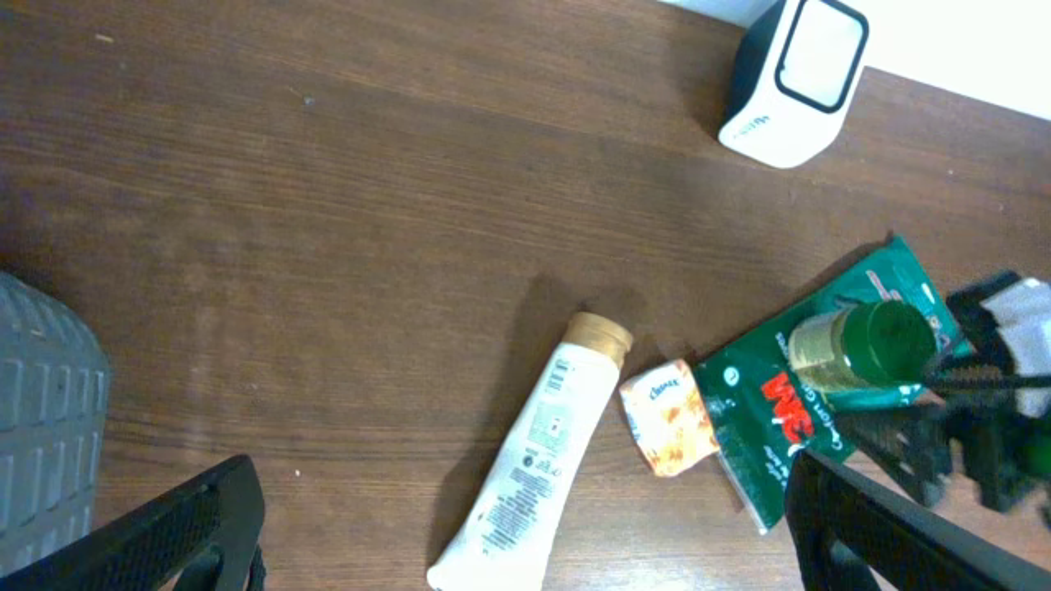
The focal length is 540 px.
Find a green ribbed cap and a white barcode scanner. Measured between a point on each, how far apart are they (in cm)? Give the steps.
Green ribbed cap: at (889, 335), depth ≈ 36.9 cm
White barcode scanner: at (800, 51), depth ≈ 43.1 cm
Gap across the image ≈ 22.9 cm
Depth gap = 43.1 - 36.9 = 6.2 cm
Straight-line distance = √(gap across the image² + depth gap²) = √(22.9² + 6.2²) = 23.7 cm
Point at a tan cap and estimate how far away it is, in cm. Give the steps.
Pixel: (596, 334)
Edges: (570, 322), (627, 350)
Apparent size = √((627 - 570)² + (350 - 322)²) = 64 px
Real size ≈ 4.5 cm
Distance = focal length · real size / apparent size = 540 · 4.5 / 64 = 38.0 cm
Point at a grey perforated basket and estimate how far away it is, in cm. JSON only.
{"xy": [53, 360], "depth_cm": 22.3}
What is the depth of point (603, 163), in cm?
44.6
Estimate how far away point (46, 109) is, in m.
0.329
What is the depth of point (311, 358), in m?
0.353
